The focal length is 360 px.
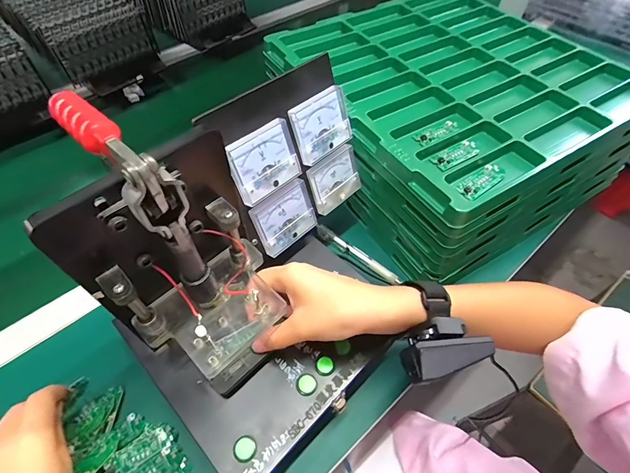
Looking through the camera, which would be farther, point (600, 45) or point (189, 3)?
point (600, 45)

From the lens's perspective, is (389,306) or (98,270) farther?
(389,306)

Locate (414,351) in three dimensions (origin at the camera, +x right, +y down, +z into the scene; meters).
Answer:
(0.075, 0.087, 0.270)

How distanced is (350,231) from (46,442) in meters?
0.391

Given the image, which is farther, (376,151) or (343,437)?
(376,151)

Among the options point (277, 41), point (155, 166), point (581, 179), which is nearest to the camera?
point (155, 166)

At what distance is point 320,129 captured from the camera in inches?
14.20

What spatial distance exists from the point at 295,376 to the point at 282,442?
0.174ft

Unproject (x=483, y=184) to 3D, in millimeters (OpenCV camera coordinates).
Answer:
(170, -52, 357)

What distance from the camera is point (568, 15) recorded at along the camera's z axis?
2.656 feet

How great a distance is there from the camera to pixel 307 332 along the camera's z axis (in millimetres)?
284

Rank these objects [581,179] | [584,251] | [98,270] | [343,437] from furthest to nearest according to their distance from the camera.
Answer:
[584,251]
[581,179]
[343,437]
[98,270]

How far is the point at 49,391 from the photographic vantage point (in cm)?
27.3

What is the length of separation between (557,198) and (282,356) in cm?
38.8

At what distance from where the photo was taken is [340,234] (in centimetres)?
53.3

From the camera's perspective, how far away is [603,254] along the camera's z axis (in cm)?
131.0

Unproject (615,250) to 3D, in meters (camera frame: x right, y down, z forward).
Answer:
(1.108, 0.050, 1.309)

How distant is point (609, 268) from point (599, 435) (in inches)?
52.62

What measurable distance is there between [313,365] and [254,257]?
0.114m

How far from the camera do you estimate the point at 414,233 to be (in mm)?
394

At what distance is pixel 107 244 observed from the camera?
242 millimetres

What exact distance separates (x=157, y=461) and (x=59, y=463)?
0.094m

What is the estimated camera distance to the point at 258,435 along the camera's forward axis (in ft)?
0.981
